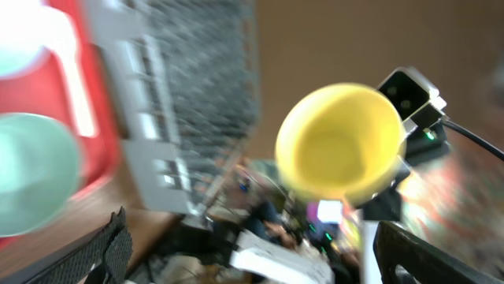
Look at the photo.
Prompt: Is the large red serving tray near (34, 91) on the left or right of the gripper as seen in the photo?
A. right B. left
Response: B. left

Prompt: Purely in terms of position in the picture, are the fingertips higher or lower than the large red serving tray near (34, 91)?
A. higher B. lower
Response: B. lower

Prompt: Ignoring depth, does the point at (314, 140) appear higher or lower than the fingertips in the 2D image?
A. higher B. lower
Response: A. higher

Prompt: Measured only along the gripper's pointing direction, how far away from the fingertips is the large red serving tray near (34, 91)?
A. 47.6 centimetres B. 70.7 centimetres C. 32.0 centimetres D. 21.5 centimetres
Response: D. 21.5 centimetres

